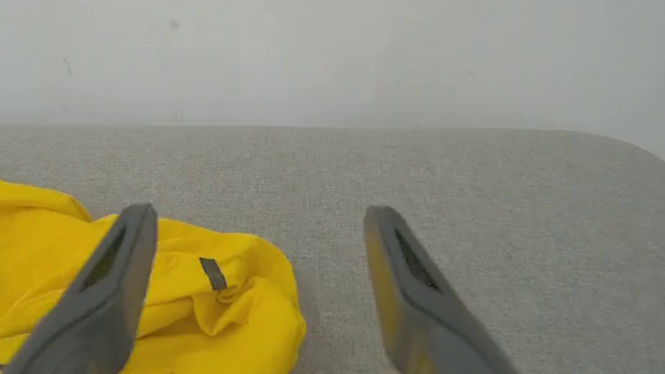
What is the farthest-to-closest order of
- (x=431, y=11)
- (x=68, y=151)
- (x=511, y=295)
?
(x=431, y=11)
(x=68, y=151)
(x=511, y=295)

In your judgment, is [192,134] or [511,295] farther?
[192,134]

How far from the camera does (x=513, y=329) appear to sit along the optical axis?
290mm

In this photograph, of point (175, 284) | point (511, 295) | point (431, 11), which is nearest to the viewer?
point (175, 284)

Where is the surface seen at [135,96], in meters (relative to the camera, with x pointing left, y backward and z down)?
(0.217, -0.553, -0.100)

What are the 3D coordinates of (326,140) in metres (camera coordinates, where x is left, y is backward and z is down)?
(0.006, -0.421, -0.037)

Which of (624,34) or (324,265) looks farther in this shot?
(624,34)

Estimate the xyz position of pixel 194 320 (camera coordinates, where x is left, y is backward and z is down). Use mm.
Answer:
(64, -242, 62)

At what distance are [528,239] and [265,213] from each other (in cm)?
16.5

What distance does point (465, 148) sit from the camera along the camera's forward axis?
0.429 m

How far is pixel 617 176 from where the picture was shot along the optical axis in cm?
42.0

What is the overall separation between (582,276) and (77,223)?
0.946ft

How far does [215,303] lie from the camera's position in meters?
0.241

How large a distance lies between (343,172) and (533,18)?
11.10 inches

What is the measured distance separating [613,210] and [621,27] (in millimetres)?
251

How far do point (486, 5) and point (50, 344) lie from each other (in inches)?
20.66

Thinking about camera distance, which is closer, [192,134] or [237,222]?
[237,222]

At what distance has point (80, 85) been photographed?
1.771 ft

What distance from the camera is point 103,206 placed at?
329mm

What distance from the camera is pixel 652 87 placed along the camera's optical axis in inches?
23.03

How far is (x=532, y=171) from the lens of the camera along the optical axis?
412 mm

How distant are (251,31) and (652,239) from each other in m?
0.376

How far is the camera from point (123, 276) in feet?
0.275
